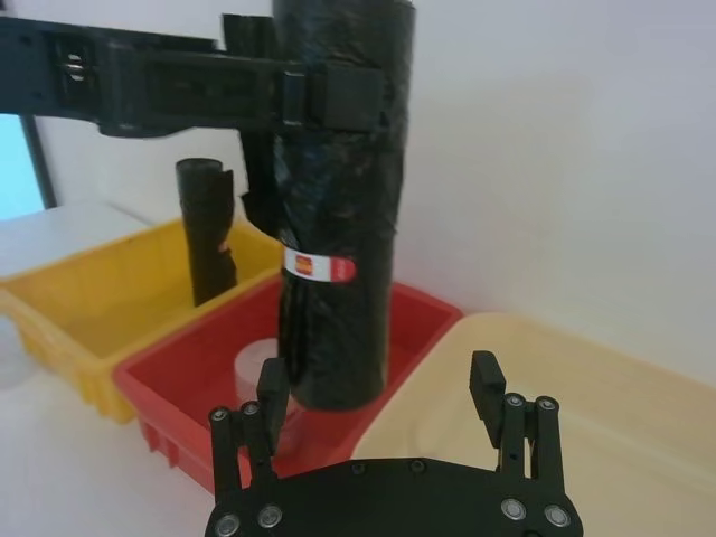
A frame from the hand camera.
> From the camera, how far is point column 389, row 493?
0.104 metres.
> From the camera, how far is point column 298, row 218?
0.164 metres.
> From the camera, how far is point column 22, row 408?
0.353 metres.
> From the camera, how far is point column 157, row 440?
0.323 metres.
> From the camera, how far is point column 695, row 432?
0.344 metres.
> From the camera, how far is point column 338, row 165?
0.153 metres.
